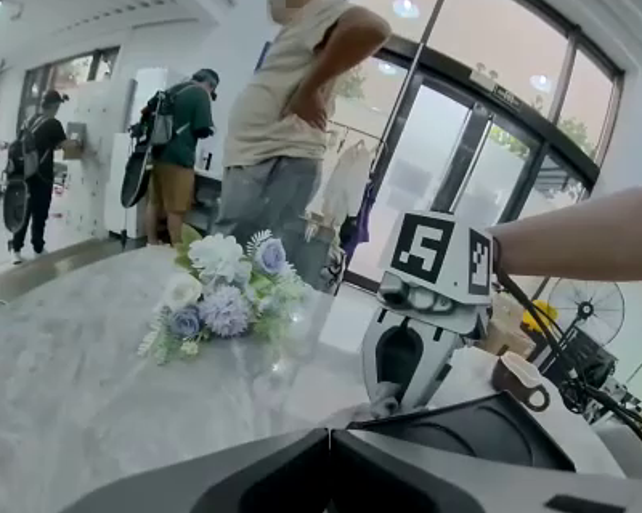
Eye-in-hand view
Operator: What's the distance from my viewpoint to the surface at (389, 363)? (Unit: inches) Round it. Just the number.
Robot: 9
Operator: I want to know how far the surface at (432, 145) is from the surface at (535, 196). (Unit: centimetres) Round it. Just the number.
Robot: 138
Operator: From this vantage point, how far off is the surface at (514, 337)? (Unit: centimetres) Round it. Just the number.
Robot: 187
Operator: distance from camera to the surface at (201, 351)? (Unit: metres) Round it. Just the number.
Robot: 0.25
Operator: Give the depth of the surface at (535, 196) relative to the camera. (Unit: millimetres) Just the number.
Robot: 2336
